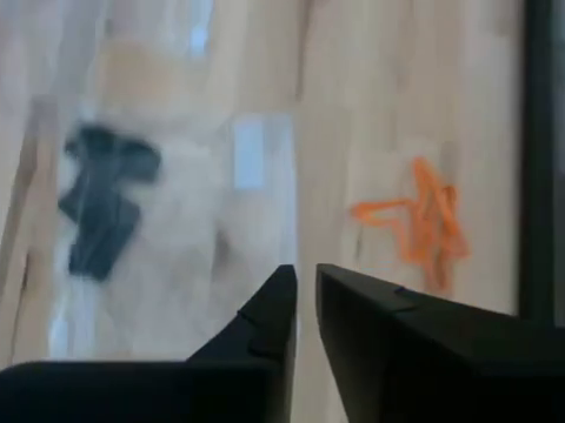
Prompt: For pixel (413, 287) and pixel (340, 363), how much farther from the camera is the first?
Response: 19.3 cm

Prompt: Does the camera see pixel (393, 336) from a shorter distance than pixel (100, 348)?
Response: yep

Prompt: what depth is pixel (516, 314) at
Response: 29.3 cm

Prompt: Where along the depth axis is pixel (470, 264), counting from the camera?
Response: 29.0 cm

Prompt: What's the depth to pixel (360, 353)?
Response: 7.2 cm

